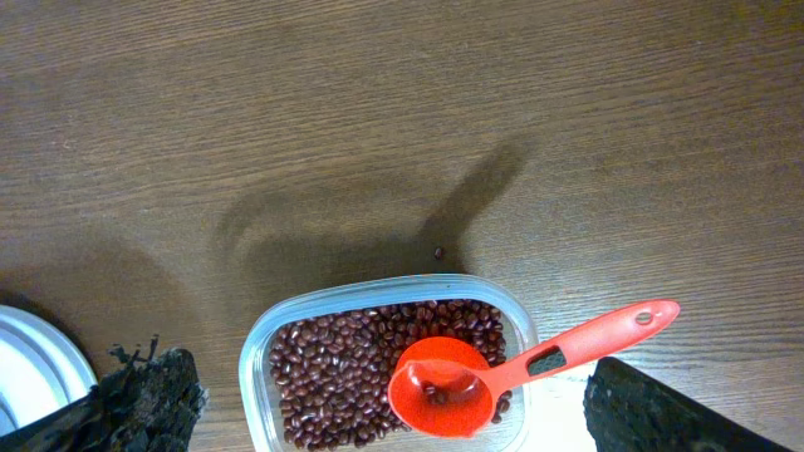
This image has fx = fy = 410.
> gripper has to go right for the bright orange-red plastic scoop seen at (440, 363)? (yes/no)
Yes
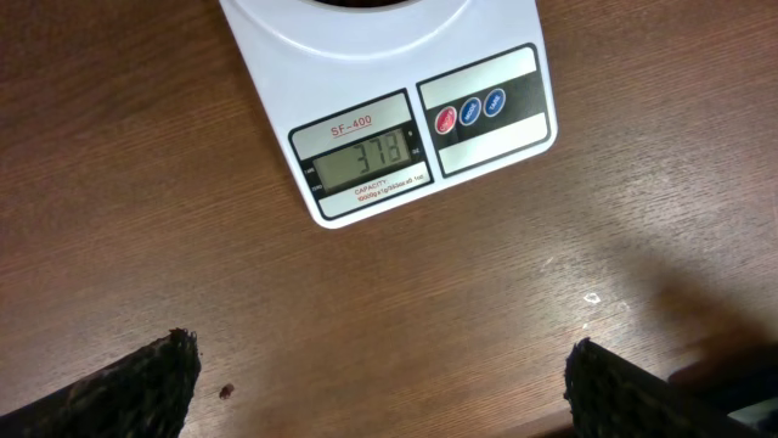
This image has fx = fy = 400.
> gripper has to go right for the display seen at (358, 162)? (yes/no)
No
